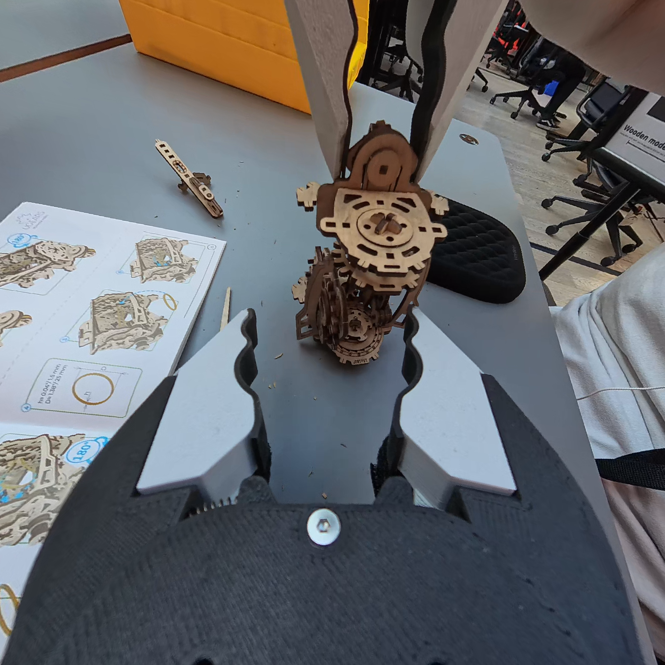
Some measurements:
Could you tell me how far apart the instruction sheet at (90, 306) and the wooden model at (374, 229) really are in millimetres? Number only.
173
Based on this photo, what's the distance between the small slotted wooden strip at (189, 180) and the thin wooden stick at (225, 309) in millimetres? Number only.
131
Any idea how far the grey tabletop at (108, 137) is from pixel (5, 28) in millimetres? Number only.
256
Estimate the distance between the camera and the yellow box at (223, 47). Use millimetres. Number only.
349
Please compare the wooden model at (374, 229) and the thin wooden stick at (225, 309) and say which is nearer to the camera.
wooden model
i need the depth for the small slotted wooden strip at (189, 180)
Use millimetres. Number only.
236
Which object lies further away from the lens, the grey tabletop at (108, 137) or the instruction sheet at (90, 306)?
grey tabletop
